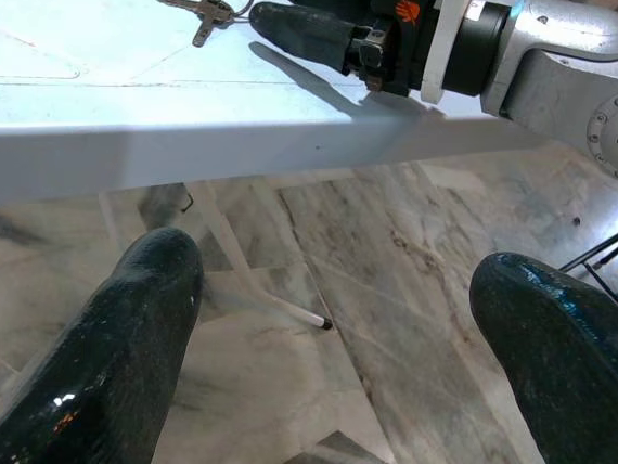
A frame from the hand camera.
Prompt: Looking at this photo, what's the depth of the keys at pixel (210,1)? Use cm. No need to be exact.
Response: The depth is 28 cm.

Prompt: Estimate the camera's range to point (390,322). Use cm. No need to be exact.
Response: Looks like 109 cm.

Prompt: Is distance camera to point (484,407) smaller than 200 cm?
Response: yes

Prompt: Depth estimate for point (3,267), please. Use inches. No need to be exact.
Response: I'd estimate 34 in.

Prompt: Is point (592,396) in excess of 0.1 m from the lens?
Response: no

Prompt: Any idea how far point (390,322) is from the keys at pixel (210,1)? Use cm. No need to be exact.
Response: 93 cm

